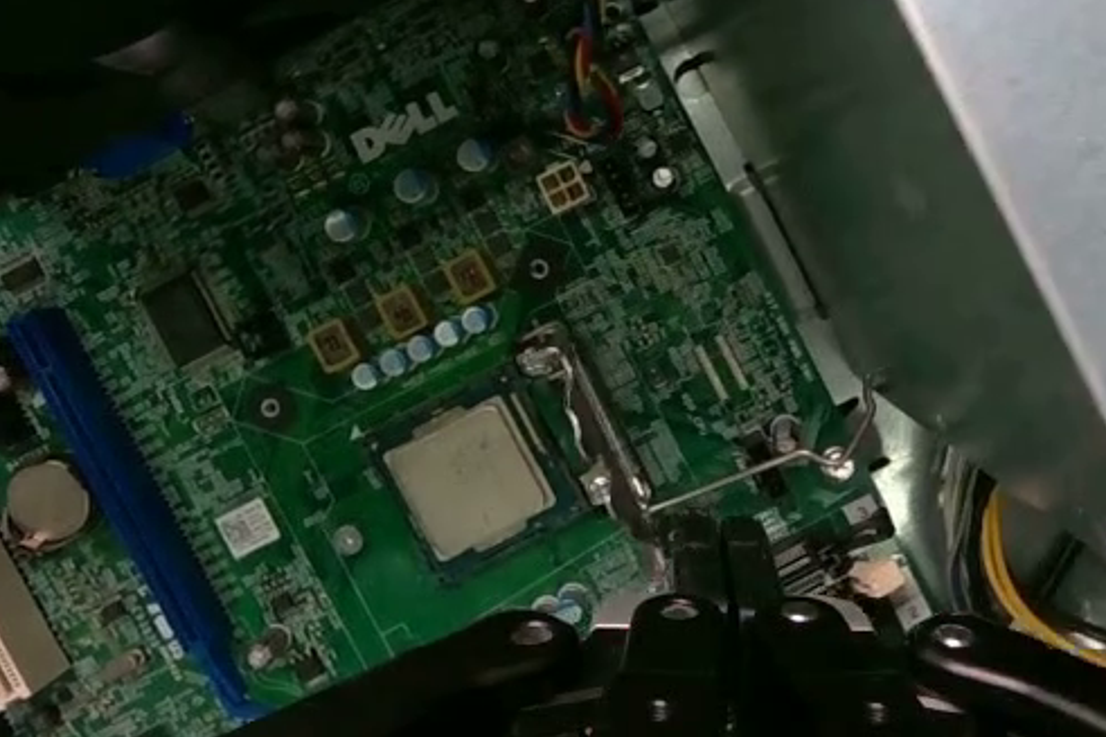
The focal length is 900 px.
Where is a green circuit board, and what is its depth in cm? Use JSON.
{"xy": [215, 296], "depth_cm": 21.9}
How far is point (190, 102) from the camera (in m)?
0.170
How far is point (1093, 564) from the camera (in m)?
0.234
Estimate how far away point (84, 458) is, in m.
0.209
